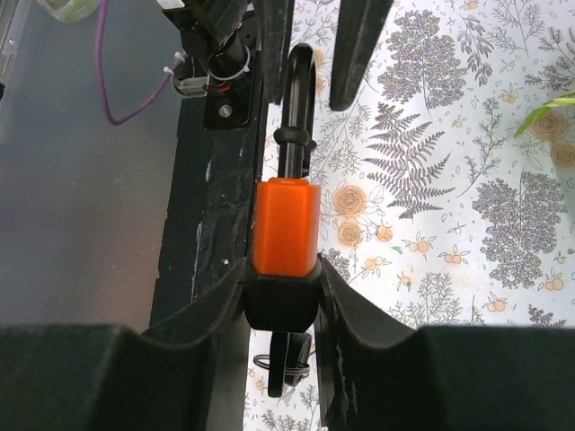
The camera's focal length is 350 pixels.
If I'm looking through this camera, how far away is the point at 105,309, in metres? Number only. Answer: 0.467
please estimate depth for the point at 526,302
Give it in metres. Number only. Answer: 0.354
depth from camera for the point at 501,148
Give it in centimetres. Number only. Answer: 40.0
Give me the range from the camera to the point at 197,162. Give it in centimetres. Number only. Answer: 49.3
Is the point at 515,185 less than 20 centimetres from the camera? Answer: No.
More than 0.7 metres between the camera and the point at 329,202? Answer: No.
